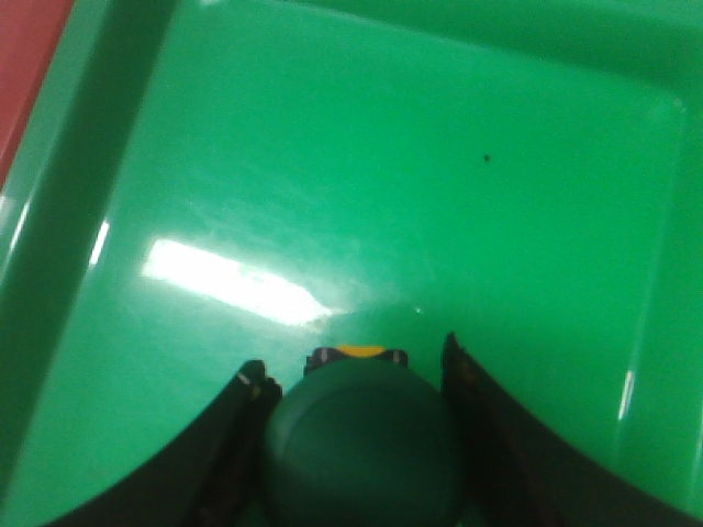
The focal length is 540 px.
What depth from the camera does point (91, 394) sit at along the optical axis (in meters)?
0.206

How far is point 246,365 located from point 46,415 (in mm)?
136

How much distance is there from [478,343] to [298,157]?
0.102m

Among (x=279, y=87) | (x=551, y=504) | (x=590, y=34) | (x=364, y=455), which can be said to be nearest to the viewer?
(x=551, y=504)

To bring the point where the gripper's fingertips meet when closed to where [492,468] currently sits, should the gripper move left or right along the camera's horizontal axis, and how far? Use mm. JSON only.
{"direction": "right", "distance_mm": 19}

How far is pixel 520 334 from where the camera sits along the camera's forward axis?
205 millimetres

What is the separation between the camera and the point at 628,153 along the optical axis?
214 millimetres

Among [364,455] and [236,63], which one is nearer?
[364,455]

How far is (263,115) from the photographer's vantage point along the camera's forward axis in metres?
0.223

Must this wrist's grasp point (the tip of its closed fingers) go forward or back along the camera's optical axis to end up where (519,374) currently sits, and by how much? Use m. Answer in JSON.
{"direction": "forward", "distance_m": 0.087}

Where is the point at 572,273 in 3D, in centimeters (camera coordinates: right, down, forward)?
(8.6, 0.9, 20.8)

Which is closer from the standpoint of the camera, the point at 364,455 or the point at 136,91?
the point at 364,455

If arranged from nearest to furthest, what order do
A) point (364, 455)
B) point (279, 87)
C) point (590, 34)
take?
point (364, 455) → point (590, 34) → point (279, 87)

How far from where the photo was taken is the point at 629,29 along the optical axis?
197 millimetres

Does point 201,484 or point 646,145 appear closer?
point 201,484

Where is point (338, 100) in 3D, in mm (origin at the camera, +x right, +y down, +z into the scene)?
(-4, -62, 223)

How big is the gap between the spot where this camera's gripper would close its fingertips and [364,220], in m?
0.108

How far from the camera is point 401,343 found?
0.207 metres

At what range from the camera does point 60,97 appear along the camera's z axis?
195 millimetres

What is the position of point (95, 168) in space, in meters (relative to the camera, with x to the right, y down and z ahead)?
(-0.097, -0.031, 0.208)

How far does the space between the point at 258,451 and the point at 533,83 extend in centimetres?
18.5

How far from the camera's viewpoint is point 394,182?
0.216 metres

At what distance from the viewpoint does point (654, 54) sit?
202 millimetres

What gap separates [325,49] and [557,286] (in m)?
0.133

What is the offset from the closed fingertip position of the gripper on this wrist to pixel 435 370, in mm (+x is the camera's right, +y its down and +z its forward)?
(30, 13, 88)

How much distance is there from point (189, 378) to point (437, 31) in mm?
168

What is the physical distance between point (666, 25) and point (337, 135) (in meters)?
0.124
